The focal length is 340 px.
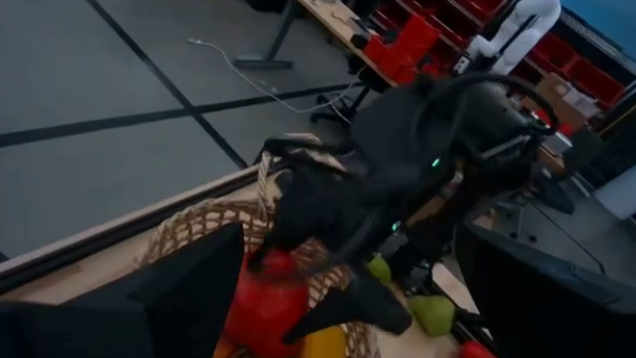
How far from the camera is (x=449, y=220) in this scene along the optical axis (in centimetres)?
64.6

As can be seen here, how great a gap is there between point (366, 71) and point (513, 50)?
40.16 inches

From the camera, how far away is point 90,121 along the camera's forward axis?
172.7 cm

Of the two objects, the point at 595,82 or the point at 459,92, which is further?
the point at 595,82

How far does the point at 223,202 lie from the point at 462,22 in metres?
4.73

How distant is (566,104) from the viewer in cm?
268.6

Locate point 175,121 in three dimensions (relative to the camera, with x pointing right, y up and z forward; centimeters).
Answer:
(-87.1, 35.2, 206.2)

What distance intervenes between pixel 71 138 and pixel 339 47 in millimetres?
4005

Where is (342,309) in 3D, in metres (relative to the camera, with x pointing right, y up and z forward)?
(0.019, -0.102, 0.263)

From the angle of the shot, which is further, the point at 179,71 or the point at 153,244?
the point at 179,71

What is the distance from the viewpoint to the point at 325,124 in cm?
307.5

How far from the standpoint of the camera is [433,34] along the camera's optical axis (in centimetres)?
210.3

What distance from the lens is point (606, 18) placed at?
411.0 centimetres

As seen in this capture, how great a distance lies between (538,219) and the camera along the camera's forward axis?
439.9 cm

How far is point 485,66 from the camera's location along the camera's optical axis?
2316mm

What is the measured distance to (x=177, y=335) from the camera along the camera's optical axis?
0.225 ft

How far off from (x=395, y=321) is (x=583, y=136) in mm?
3871

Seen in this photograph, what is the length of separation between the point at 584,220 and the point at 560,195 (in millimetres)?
1851

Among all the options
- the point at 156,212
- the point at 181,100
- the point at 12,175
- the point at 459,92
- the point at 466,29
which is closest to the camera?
the point at 459,92

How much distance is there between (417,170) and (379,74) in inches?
88.28

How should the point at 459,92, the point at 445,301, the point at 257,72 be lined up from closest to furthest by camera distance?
the point at 459,92 → the point at 445,301 → the point at 257,72

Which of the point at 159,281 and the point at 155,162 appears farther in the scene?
the point at 155,162

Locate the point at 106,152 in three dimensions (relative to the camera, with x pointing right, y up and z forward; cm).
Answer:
(-103.0, 12.9, 164.6)
